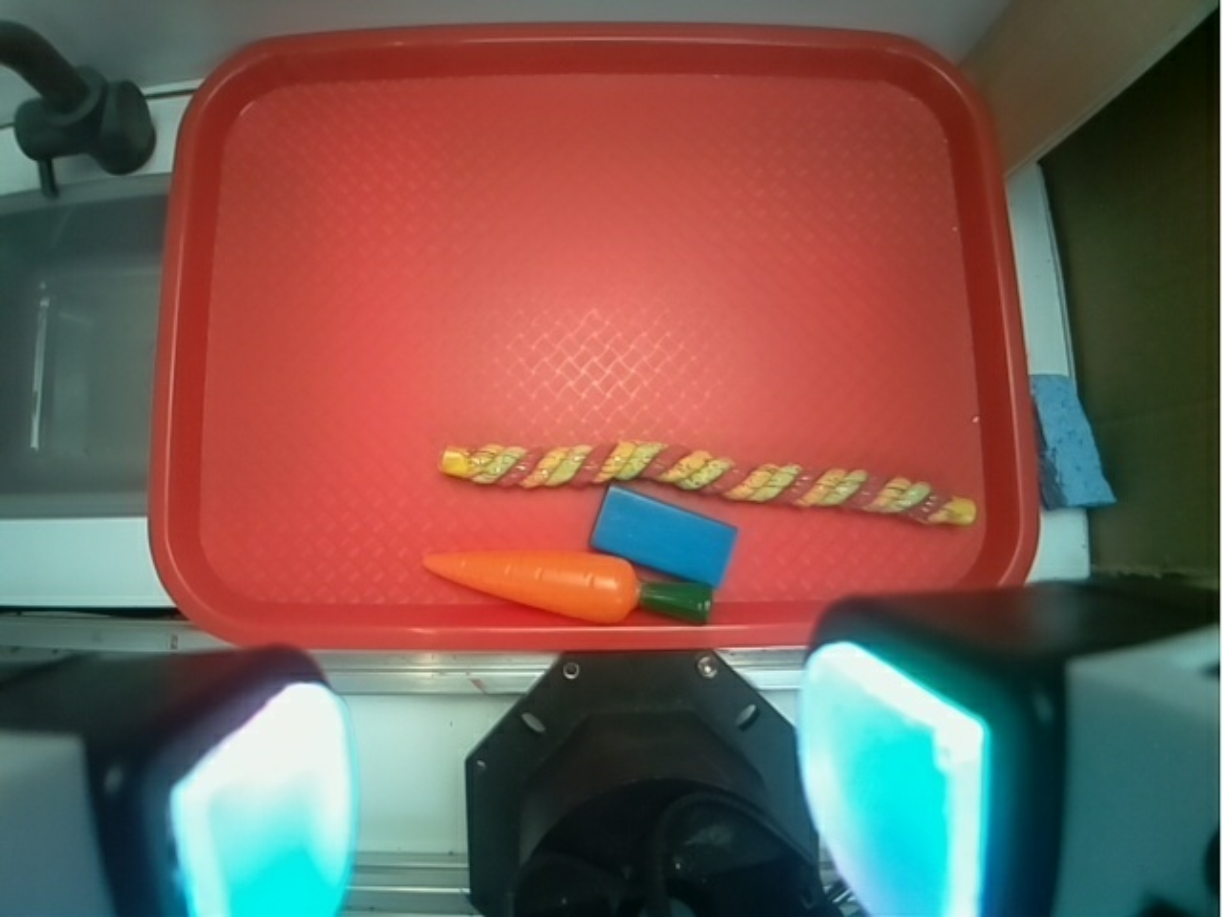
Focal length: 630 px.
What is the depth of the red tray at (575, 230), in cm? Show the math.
Actual size ≈ 41.7 cm
Opposite edges: (159, 338), (1022, 338)
Apparent size = 1022 − 159 = 863 px
Distance from the camera = focal length × actual size / apparent size = 630 × 41.7 / 863 = 30.4 cm
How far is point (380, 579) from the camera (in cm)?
29.3
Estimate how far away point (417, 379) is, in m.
0.303
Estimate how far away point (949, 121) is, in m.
0.313
